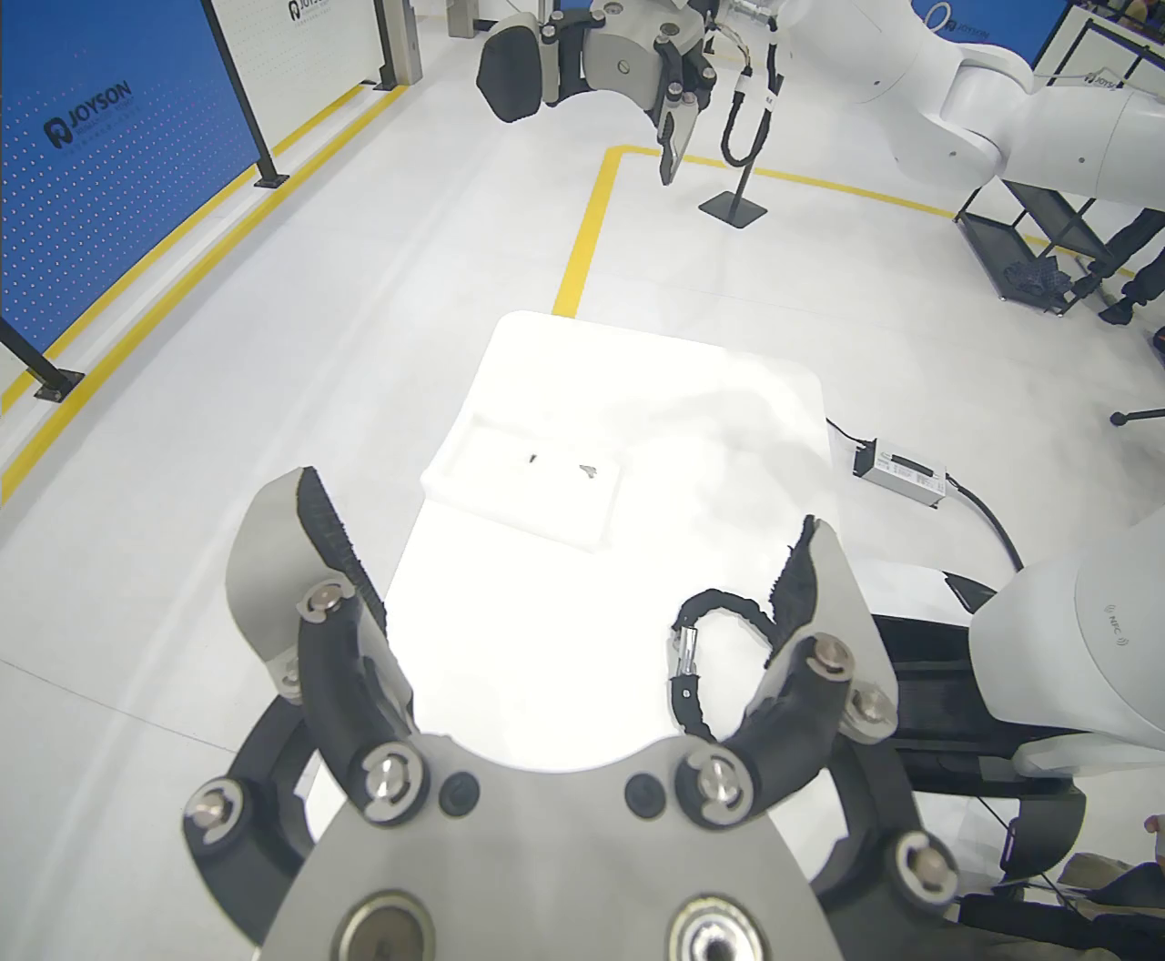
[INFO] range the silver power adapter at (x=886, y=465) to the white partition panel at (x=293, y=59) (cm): 340.0
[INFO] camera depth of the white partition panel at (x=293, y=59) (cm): 211.3
